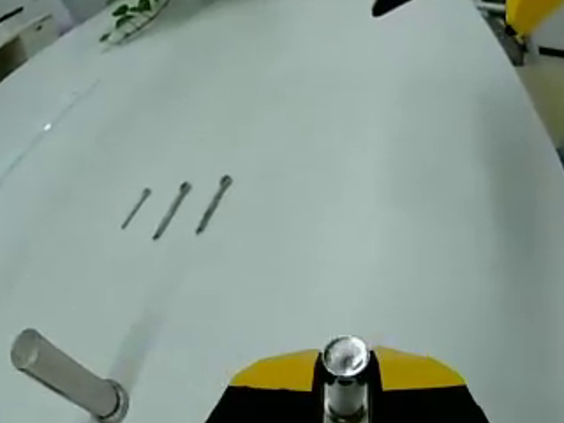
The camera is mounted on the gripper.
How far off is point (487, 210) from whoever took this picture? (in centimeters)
20.3 cm

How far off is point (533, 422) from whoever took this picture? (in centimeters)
11.6 cm

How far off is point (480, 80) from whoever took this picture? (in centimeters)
31.1 cm

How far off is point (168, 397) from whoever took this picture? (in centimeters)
16.4 cm

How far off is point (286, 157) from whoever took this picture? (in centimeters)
27.6 cm

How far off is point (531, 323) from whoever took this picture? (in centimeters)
14.8 cm

